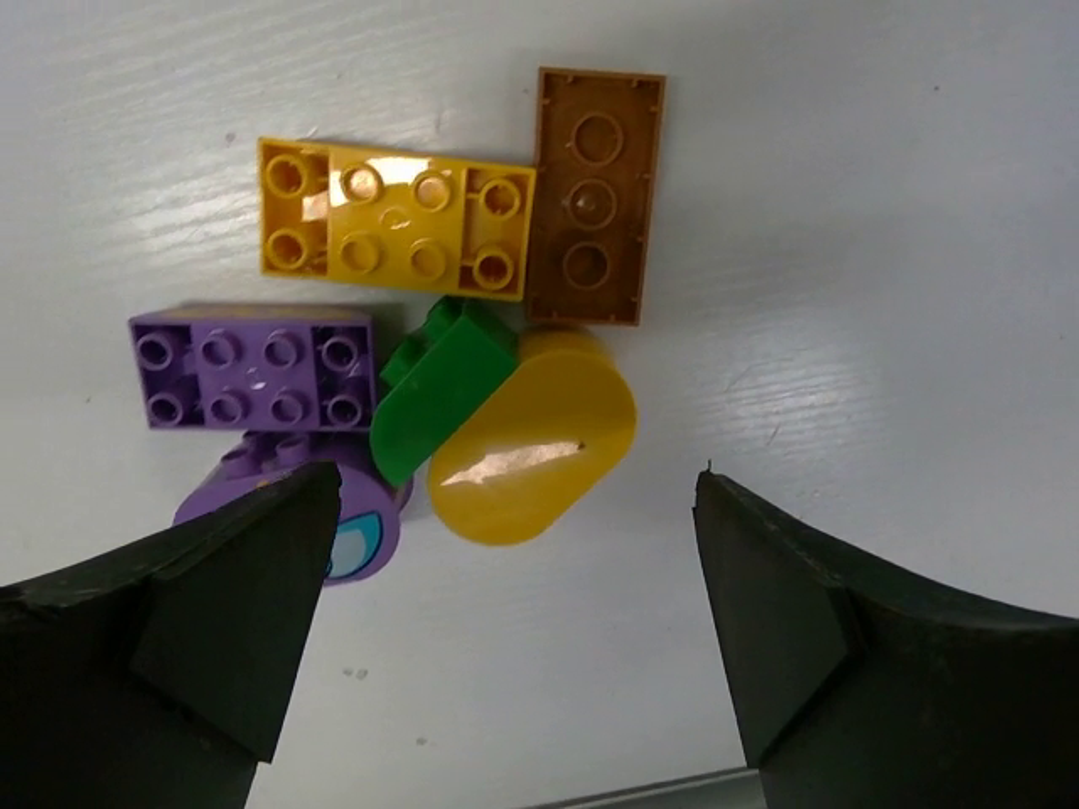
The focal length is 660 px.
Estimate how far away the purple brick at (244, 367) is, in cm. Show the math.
True size ≈ 6.1 cm
Endpoints: (139, 367), (373, 367)
Size in the image = 373 - 139 = 234 px
Depth = focal length * true size / size in the image = 660 * 6.1 / 234 = 17.2 cm
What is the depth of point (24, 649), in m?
0.061
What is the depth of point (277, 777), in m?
0.255
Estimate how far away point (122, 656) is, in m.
0.075
